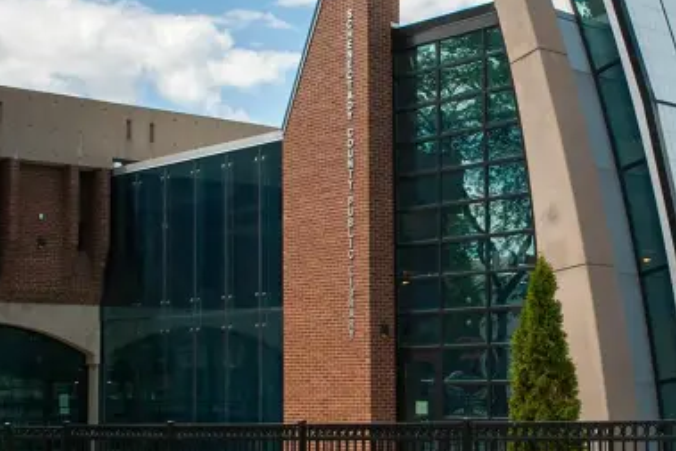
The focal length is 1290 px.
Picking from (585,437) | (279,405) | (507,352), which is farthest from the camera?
(279,405)

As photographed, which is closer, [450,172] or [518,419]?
[518,419]

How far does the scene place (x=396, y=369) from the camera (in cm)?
2146

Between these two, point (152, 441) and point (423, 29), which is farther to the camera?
point (423, 29)

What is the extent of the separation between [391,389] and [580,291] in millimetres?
5124

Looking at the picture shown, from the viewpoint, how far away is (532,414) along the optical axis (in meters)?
13.2

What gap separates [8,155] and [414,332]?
13.0 meters

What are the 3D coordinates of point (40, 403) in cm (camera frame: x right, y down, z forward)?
(-693, 418, 3115)

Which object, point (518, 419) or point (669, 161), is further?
point (669, 161)

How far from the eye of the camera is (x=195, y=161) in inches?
1087

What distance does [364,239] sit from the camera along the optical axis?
70.9 feet

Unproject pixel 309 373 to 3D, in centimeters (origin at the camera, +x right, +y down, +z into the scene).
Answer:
(-48, 255, 2245)

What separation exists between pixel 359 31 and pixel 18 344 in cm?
1328

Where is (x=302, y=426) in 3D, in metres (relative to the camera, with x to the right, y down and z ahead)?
(-0.37, 2.13, 13.76)

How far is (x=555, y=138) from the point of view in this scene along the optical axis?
57.7ft

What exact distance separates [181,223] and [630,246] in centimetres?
1211

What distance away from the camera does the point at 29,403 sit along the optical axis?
31058mm

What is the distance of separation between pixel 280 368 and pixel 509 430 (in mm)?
11944

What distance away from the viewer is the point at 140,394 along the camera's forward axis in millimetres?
28779

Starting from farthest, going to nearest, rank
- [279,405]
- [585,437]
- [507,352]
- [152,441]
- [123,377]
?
1. [123,377]
2. [279,405]
3. [507,352]
4. [152,441]
5. [585,437]

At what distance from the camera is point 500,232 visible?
797 inches

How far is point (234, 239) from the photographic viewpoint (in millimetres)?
25623

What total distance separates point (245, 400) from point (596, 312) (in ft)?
31.9
